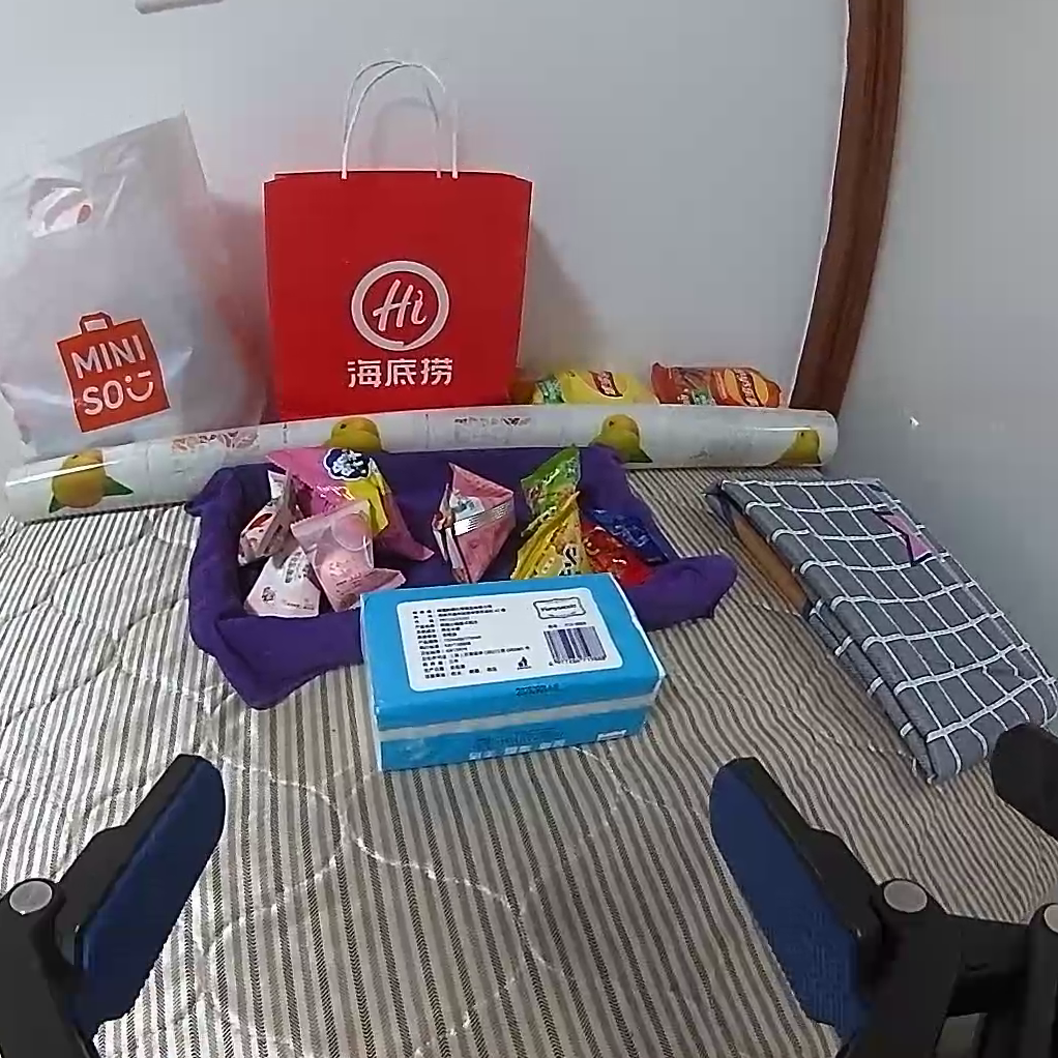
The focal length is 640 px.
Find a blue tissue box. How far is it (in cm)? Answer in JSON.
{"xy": [480, 669], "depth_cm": 32.5}
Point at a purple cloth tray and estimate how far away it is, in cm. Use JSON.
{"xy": [268, 654], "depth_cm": 36.8}
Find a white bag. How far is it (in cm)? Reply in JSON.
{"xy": [95, 266], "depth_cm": 39.3}
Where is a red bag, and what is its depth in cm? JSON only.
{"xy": [394, 275], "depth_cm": 49.4}
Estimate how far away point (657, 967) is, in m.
0.256
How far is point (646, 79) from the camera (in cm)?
50.7
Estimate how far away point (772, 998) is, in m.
0.239
